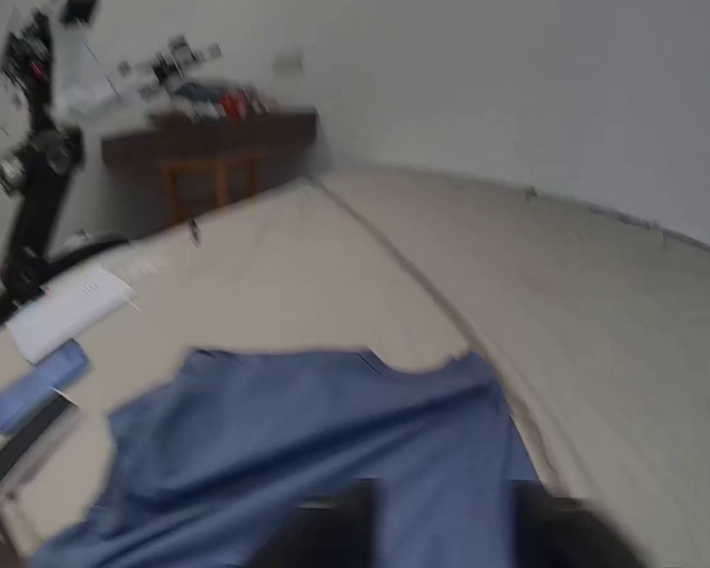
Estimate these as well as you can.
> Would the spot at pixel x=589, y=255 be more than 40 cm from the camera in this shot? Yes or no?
Yes
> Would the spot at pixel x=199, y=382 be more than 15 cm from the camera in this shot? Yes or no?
Yes
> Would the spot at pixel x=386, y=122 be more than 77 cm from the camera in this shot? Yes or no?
Yes
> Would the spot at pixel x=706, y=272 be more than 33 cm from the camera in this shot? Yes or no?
Yes
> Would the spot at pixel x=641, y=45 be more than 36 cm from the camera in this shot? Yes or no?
Yes
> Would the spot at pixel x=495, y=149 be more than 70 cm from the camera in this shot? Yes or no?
Yes
